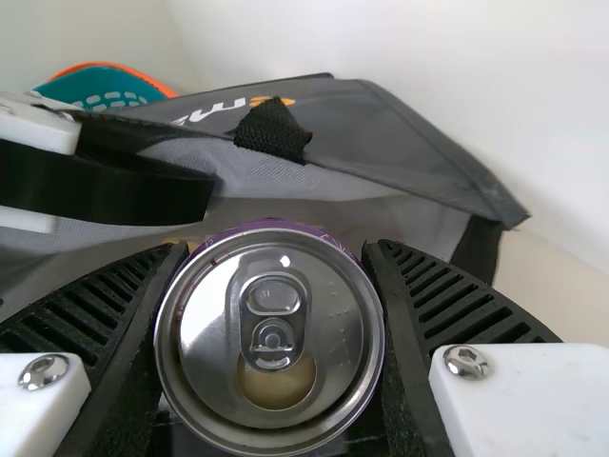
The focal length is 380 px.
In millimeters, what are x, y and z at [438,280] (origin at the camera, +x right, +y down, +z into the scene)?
(33, 13, 94)

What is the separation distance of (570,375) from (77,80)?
2.551 feet

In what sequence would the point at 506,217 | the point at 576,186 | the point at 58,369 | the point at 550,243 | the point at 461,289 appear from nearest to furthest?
the point at 58,369 → the point at 461,289 → the point at 506,217 → the point at 576,186 → the point at 550,243

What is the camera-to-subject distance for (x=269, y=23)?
513 millimetres

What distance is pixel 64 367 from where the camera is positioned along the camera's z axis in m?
0.063

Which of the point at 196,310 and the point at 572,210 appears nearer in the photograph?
the point at 196,310

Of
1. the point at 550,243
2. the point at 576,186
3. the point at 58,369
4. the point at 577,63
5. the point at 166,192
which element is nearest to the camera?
the point at 58,369

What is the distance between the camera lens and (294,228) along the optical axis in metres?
0.093

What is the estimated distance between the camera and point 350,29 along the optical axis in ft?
1.352

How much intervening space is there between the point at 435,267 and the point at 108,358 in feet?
0.261

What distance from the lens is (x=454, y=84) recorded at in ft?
1.168

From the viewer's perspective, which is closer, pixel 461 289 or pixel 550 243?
pixel 461 289

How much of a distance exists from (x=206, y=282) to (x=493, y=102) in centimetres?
33.9

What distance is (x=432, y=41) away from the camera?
0.346 meters

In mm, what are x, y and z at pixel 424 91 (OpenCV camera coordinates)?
(124, -142, 388)

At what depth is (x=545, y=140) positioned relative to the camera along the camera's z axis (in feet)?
1.056

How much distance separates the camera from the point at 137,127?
0.165 metres

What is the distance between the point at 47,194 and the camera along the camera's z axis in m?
0.137

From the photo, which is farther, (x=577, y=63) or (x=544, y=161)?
(x=544, y=161)

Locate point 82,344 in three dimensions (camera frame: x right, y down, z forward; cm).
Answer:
(-4.5, 2.3, 7.4)

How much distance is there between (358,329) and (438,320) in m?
0.020

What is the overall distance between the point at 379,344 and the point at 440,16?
1.093 ft

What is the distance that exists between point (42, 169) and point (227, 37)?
0.571 meters
